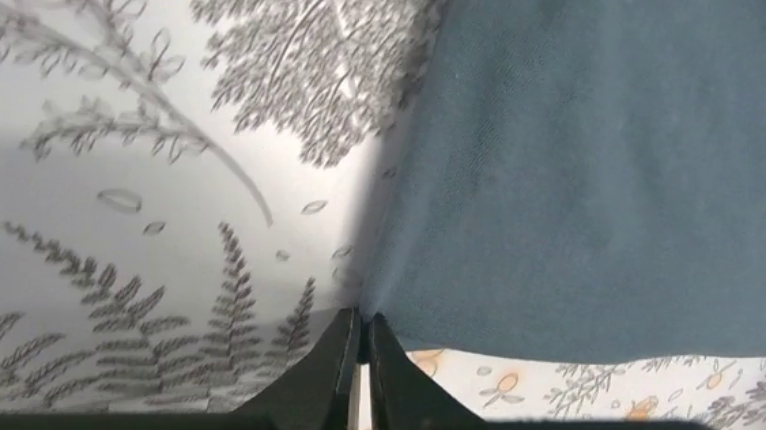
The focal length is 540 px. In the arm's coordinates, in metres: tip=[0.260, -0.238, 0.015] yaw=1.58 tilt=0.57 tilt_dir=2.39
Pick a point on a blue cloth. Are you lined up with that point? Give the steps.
Blue cloth: pixel (603, 195)
Going straight down, the gripper lands at: (360, 325)
Error right in the picture ≈ 0.075 m
Error up in the picture ≈ 0.030 m
Picture right, in the arm's axes = (cos(yaw), sin(yaw)) = (cos(1.58), sin(1.58)) = (-0.009, 1.000)
Picture up, in the arm's axes = (-sin(yaw), cos(yaw)) = (-1.000, -0.009)
Move = error right × picture right + error up × picture up = 0.075 × (-0.009, 1.000) + 0.030 × (-1.000, -0.009) = (-0.031, 0.075) m
Target = tip + move = (0.260, -0.238) + (-0.031, 0.075) = (0.229, -0.163) m
Distance to move = √((-0.031)² + 0.075²) = 0.081 m
Lined up (within 0.02 m)? 0.081 ≥ 0.02, so no
